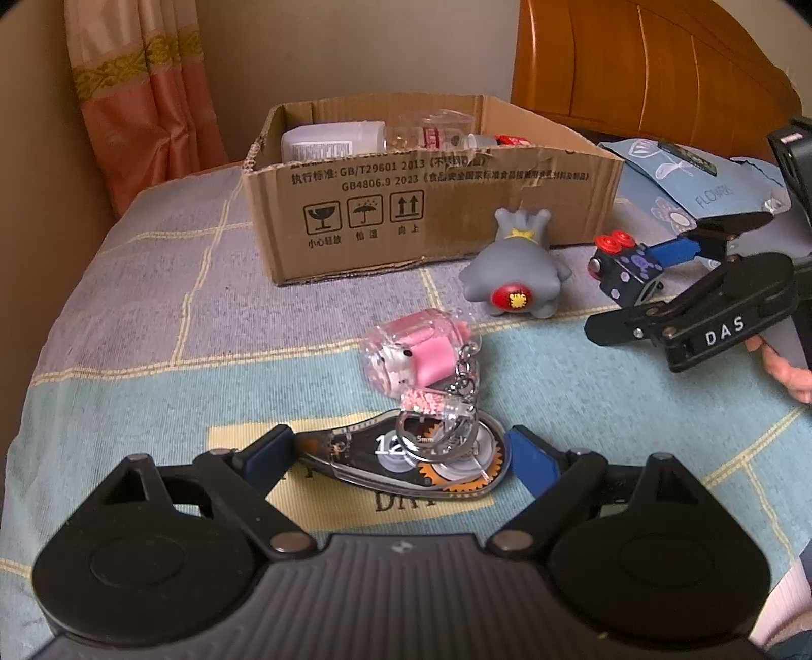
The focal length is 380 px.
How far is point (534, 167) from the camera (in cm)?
20.8
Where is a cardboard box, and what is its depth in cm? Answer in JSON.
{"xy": [430, 204], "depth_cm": 21.3}
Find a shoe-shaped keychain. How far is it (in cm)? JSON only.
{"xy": [438, 448], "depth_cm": 13.6}
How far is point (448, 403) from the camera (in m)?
0.142
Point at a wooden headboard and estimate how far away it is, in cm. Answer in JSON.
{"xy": [664, 69], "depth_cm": 64.2}
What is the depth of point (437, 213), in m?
0.218
